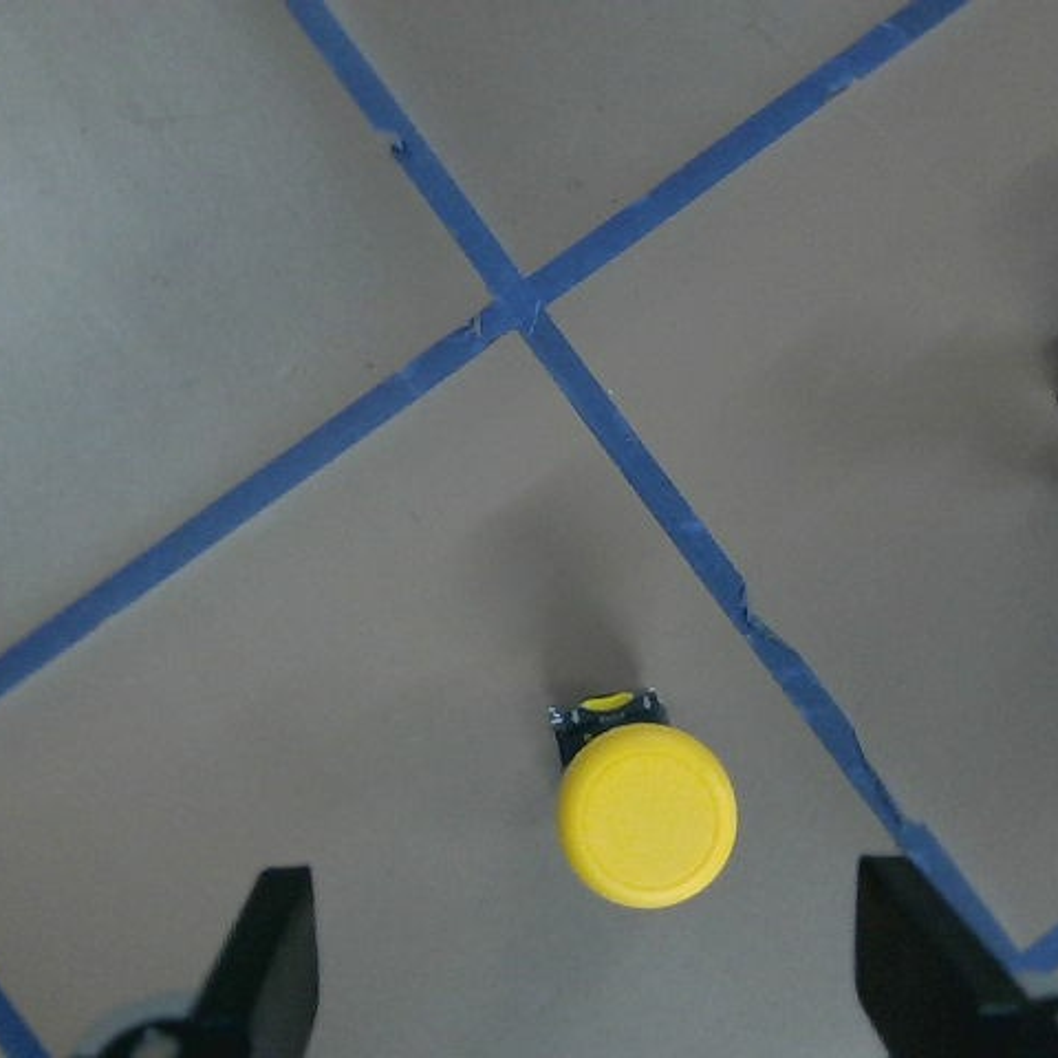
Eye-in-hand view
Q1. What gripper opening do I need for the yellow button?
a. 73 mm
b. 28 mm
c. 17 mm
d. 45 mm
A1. d

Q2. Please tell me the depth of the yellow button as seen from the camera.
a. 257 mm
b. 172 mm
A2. a

